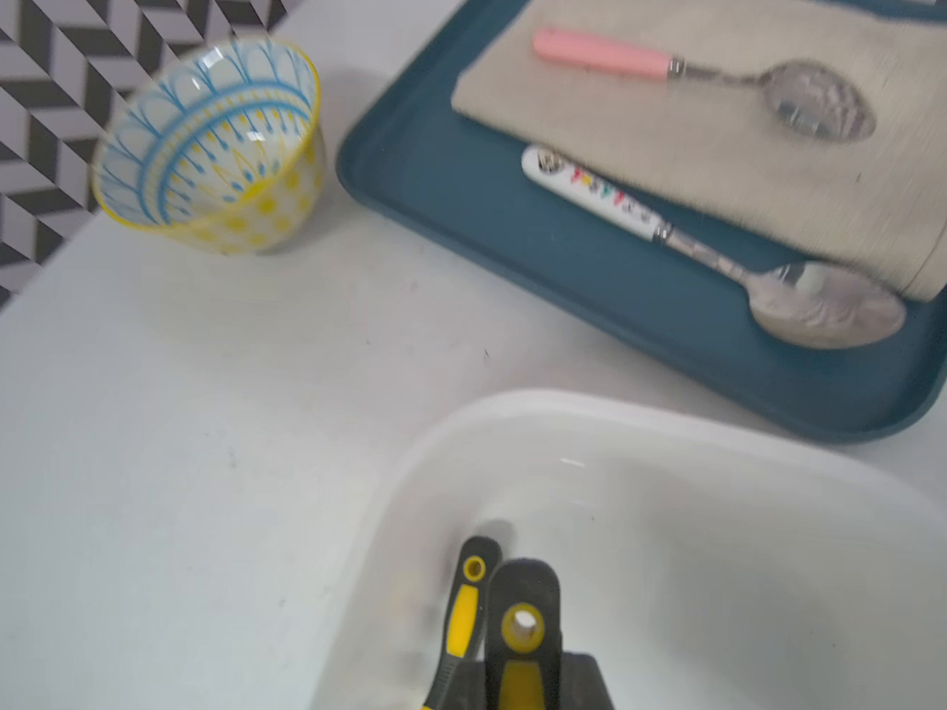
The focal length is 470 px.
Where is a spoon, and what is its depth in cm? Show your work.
Location: (810, 96)
Edges: (583, 33), (874, 116)
Apparent size = sqrt((874 - 583)^2 + (116 - 33)^2) = 303 px
Physical size: about 14.4 cm
Distance from the camera = focal length * physical size / apparent size = 470 * 14.4 / 303 = 22.3 cm
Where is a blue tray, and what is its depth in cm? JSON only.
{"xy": [423, 164], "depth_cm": 27.1}
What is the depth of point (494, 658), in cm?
8.6
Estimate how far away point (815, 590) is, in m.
0.165
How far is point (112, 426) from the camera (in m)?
0.252
